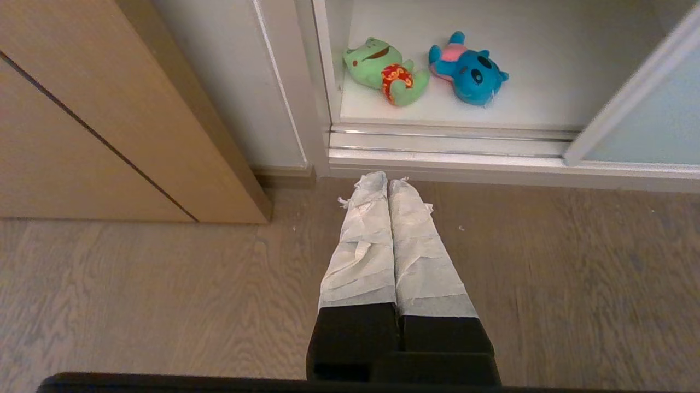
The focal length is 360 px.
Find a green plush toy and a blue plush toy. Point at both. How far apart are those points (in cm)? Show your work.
Green plush toy: at (378, 70), depth ≈ 75.4 cm
Blue plush toy: at (462, 66), depth ≈ 73.1 cm
Offset in the image plane ≈ 17.3 cm
Depth offset = 75.4 - 73.1 = 2.3 cm
Distance = sqrt(offset in the image plane^2 + depth offset^2) = sqrt(17.3^2 + 2.3^2) = 17.5 cm
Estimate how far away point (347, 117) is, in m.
0.80
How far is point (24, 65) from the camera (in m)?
0.38
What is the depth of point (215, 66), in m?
0.51
